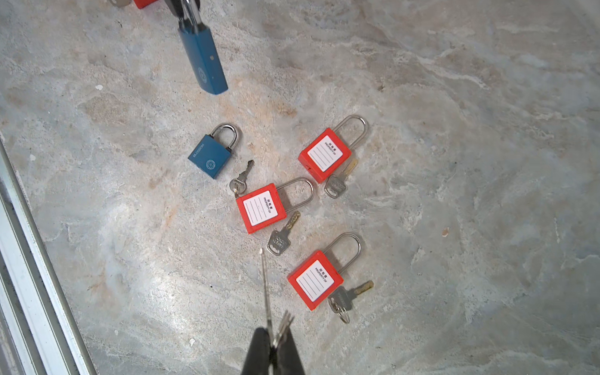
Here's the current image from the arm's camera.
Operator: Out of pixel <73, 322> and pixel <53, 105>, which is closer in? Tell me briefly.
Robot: In the depth comparison of pixel <73, 322> and pixel <53, 105>, the closer one is pixel <73, 322>.
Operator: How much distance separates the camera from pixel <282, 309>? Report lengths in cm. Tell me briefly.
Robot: Pixel <282, 309> is at a depth of 27.2 centimetres.
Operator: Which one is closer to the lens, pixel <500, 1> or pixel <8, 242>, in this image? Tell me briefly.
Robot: Between pixel <500, 1> and pixel <8, 242>, the one closer to the camera is pixel <8, 242>.
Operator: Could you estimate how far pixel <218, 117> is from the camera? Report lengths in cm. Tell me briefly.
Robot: Pixel <218, 117> is at a depth of 30.1 centimetres.
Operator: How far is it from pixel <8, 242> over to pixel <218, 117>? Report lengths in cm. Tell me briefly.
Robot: The 3D distance between pixel <8, 242> and pixel <218, 117> comes to 27.3 centimetres.
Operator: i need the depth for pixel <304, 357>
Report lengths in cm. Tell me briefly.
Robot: Pixel <304, 357> lies at roughly 26.7 centimetres from the camera.
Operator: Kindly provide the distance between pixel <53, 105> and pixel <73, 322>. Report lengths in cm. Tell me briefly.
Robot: Taking depth into account, pixel <53, 105> and pixel <73, 322> are 24.4 centimetres apart.
